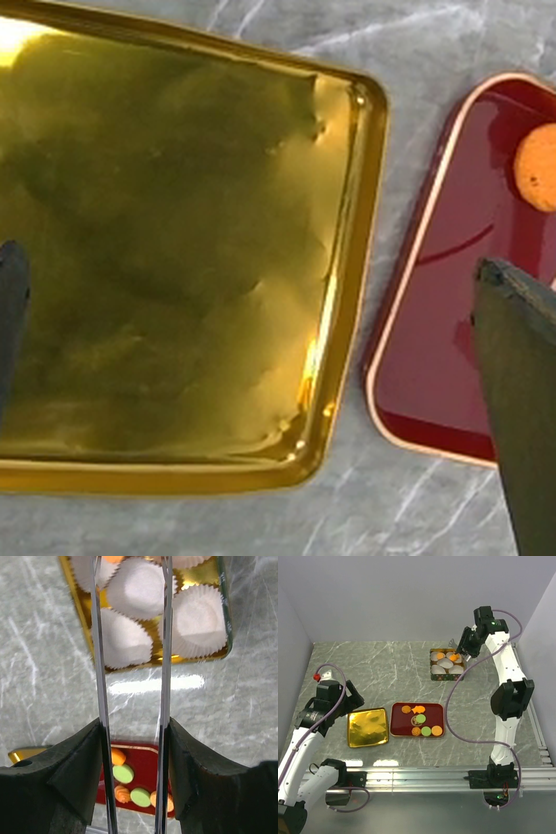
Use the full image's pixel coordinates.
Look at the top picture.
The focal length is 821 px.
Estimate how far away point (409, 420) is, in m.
0.363
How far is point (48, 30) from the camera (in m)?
0.294
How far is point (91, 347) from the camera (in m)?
0.313
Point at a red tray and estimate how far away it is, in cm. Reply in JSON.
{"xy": [450, 358], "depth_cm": 37.1}
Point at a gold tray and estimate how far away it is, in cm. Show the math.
Pixel: (138, 211)
Endpoints: (87, 495), (168, 25)
Apparent size = √((168 - 87)² + (495 - 25)²) = 477 px
True size ≈ 18.1 cm
Distance = focal length × true size / apparent size = 821 × 18.1 / 477 = 31.2 cm
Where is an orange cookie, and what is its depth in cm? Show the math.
Pixel: (553, 165)
Endpoints: (553, 124), (553, 211)
Apparent size = 211 - 124 = 87 px
True size ≈ 4.0 cm
Distance = focal length × true size / apparent size = 821 × 4.0 / 87 = 37.7 cm
